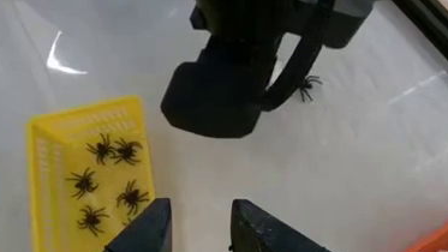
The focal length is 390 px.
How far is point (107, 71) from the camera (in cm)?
42.8
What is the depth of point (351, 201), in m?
0.35
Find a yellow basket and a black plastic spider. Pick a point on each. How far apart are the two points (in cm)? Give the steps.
Yellow basket: at (64, 132), depth ≈ 39.0 cm
Black plastic spider: at (83, 180), depth ≈ 40.1 cm
Offset across the image ≈ 5.1 cm
Depth offset = 40.1 − 39.0 = 1.1 cm
Distance = √(offset across the image² + depth offset²) = √(5.1² + 1.1²) = 5.2 cm
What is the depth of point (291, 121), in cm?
38.0
